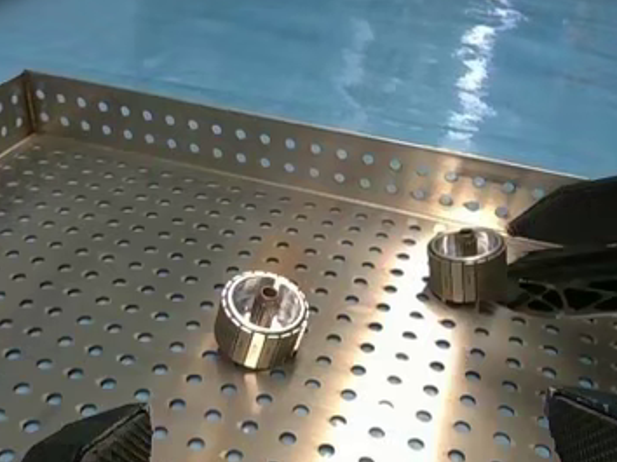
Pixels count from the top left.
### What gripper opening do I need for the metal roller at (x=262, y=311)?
Around 33 mm.

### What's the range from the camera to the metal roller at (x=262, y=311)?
Around 276 mm.

